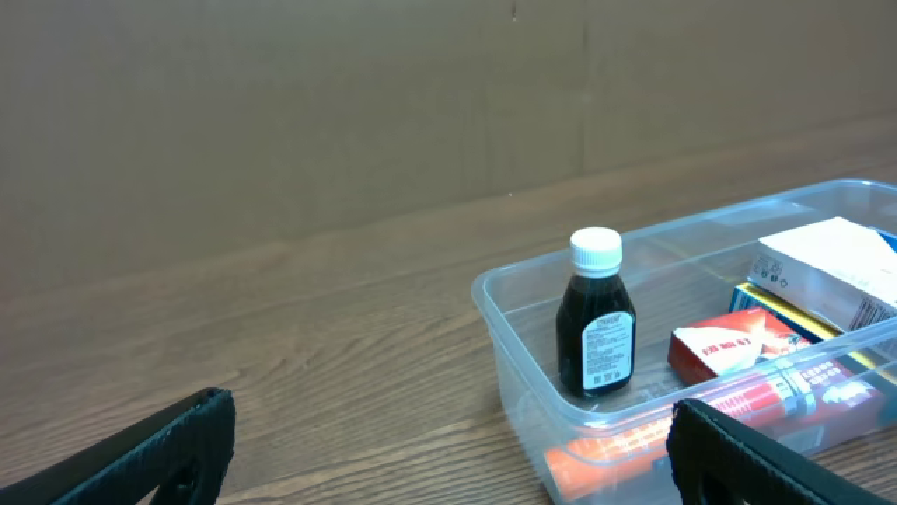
With 10 cm more along my pointing direction, would I still be short of the white cap at (596, 243)? (Y/N)
Y
Is the gripper to the left of the red box at (739, 338) in the image? (Y/N)
Y
Please estimate how far the red box at (739, 338) lies ahead of the gripper tips along its pointing axis.
17.3 cm
The white cap at (596, 243) is on the left or the right of the end effector?
right
